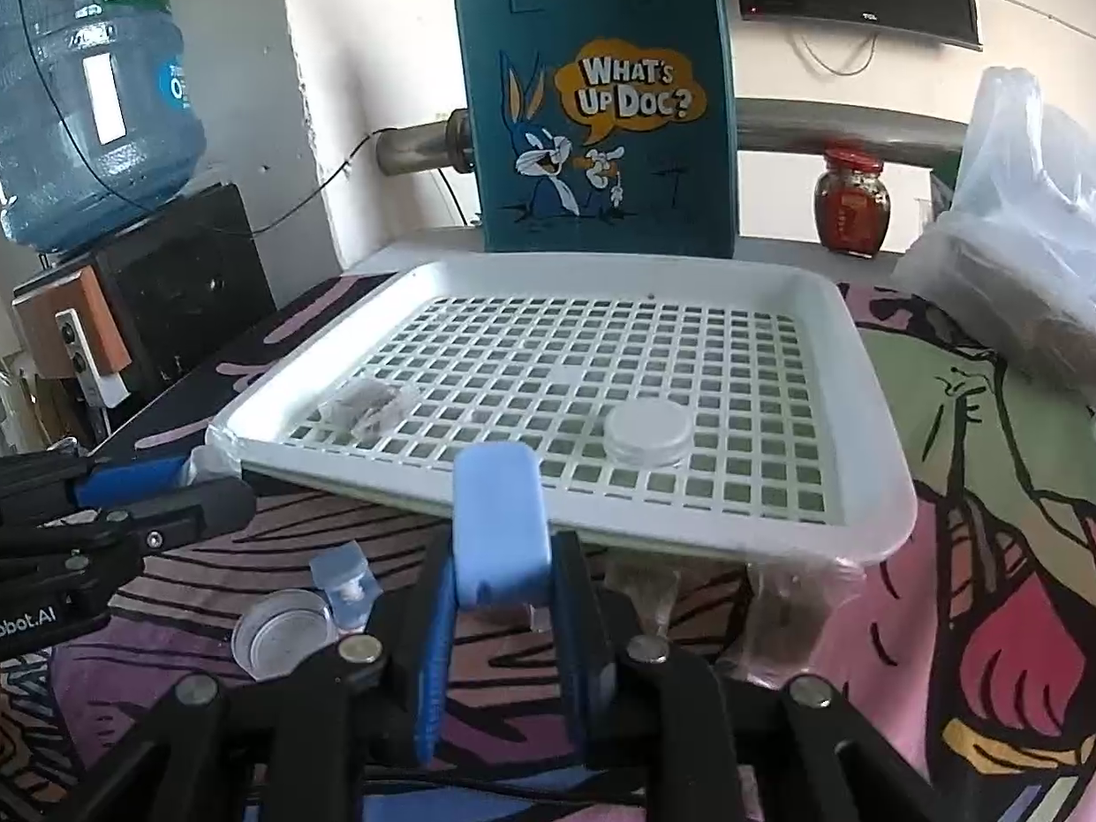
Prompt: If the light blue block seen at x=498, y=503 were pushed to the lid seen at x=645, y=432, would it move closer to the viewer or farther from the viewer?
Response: Farther.

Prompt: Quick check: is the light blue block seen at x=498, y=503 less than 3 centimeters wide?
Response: Yes.

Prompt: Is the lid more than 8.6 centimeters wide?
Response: No.

